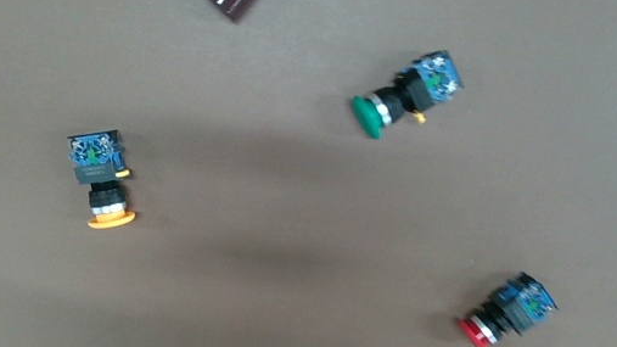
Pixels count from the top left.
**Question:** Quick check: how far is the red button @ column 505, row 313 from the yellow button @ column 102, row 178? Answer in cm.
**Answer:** Approx. 36.6 cm.

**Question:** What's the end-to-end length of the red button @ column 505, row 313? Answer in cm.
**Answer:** Approx. 7.9 cm.

